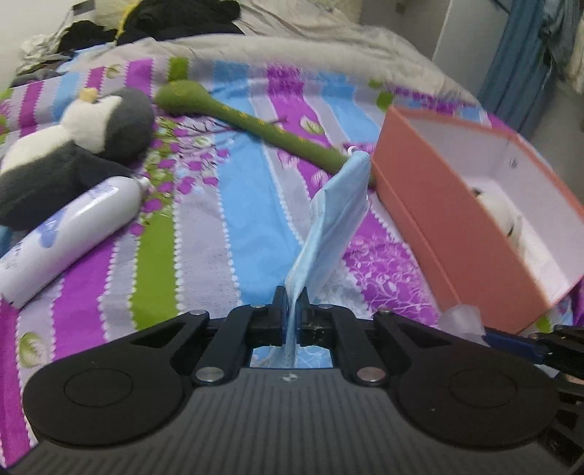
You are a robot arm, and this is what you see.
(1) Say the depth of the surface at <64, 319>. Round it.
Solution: 0.19 metres
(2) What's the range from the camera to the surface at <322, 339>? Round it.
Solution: 0.09 metres
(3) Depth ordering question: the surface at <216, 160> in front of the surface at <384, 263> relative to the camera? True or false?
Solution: false
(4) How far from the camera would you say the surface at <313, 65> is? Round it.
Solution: 0.56 metres
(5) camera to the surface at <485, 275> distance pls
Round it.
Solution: 0.20 metres
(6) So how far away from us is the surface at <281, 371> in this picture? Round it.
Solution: 0.06 metres
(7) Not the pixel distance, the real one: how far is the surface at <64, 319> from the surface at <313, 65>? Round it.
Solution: 0.67 metres
